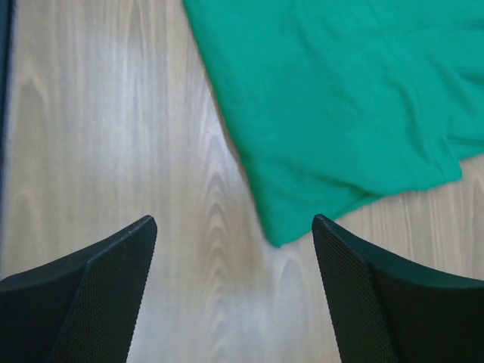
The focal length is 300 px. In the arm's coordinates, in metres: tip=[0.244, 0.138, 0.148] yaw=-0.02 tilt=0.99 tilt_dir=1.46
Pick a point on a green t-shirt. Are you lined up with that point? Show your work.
Green t-shirt: pixel (350, 100)
Going straight down, the gripper lands at: (217, 220)
Gap right in the picture ~ 0.129 m
Gap up in the picture ~ 0.116 m
Picture right, in the arm's axes = (cos(yaw), sin(yaw)) = (cos(-0.02), sin(-0.02)) = (1.000, -0.020)
Picture up, in the arm's axes = (-sin(yaw), cos(yaw)) = (0.020, 1.000)
Move = gap right * picture right + gap up * picture up = 0.129 * (1.000, -0.020) + 0.116 * (0.020, 1.000) = (0.131, 0.113) m
Target = tip + move = (0.244, 0.138) + (0.131, 0.113) = (0.375, 0.251) m
Length of the move = sqrt(0.131**2 + 0.113**2) = 0.173 m
Lined up (within 0.02 m)? 0.173 >= 0.02, so no
